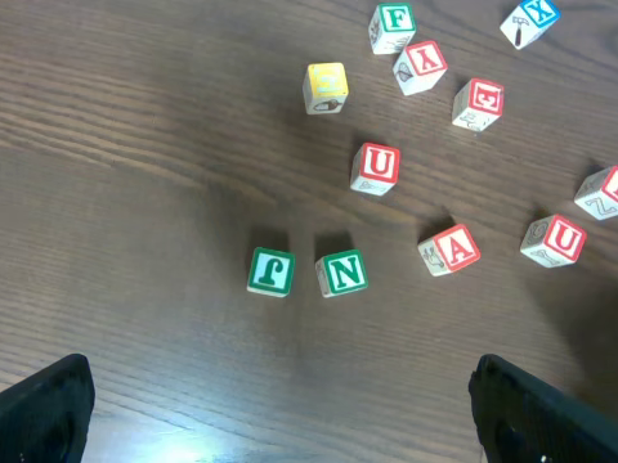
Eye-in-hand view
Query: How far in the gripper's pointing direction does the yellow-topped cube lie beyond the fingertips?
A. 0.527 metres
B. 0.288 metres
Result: B.
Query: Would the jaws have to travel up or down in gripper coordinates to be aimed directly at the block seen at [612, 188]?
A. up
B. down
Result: B.
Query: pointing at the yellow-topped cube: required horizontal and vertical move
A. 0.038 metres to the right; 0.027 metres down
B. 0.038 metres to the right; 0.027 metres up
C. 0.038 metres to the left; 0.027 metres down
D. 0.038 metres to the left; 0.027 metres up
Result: B.
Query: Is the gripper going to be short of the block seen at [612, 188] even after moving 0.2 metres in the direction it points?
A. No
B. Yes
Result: B.
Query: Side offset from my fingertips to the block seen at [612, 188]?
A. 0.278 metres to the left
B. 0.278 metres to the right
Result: B.
